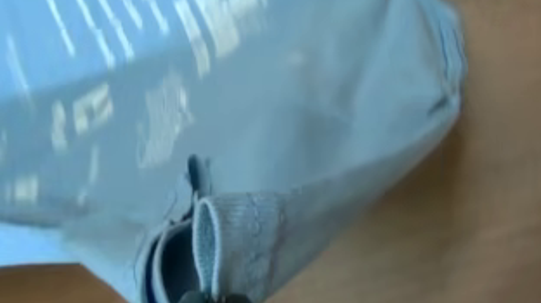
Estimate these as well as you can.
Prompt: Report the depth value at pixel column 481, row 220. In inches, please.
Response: About 16.9in from the camera.

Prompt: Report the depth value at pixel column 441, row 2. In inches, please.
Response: About 17.5in from the camera.

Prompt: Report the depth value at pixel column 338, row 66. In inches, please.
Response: About 17.8in from the camera.

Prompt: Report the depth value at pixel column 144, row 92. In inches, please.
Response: About 19.5in from the camera.

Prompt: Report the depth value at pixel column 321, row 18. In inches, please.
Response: About 18.1in from the camera.

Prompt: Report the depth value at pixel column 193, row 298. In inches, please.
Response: About 3.5in from the camera.

